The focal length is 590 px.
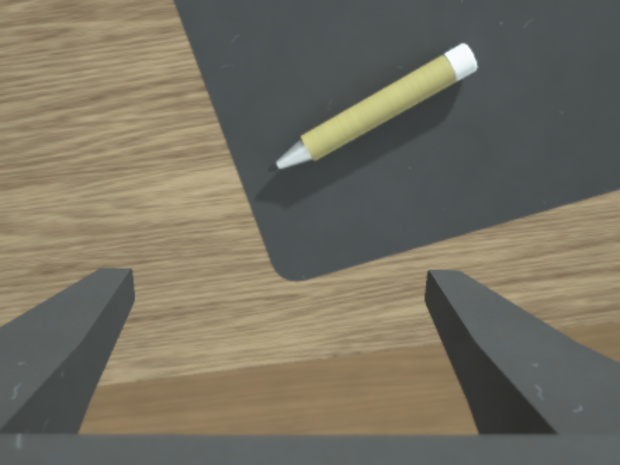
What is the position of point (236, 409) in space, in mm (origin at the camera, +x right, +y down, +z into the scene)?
(-151, 365, 1201)

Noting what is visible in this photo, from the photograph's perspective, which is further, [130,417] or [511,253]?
[130,417]

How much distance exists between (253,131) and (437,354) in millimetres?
916

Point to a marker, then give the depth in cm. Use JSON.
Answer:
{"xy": [380, 107], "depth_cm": 33.7}

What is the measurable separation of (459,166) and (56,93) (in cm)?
24.6

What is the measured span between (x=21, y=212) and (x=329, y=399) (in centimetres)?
93.4

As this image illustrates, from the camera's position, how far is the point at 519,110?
35.9 cm

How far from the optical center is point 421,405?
1220 millimetres

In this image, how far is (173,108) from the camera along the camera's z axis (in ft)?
1.141

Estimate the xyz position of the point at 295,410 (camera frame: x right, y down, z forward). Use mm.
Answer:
(-29, 370, 1210)

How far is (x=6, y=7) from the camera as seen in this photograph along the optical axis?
1.053 ft

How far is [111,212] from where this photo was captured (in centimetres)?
37.2

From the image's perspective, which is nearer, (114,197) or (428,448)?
(428,448)

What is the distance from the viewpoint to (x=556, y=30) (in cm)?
34.2

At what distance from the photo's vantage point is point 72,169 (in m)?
0.359

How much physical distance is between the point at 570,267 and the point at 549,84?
0.127 meters

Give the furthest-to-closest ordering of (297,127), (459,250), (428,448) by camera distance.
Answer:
(459,250) > (297,127) > (428,448)

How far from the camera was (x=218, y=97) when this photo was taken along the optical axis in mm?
346
